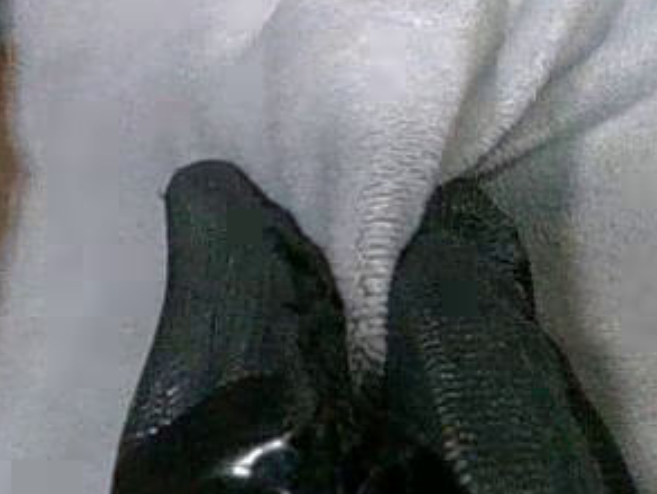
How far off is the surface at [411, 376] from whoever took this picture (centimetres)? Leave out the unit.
6.7
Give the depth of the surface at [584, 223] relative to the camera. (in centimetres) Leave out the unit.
9.9
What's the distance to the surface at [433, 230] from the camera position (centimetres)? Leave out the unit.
7.6
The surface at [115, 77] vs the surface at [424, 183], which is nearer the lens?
surface at [424, 183]
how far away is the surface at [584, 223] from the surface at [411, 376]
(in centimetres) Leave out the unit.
4.0
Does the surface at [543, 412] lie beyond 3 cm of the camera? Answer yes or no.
yes
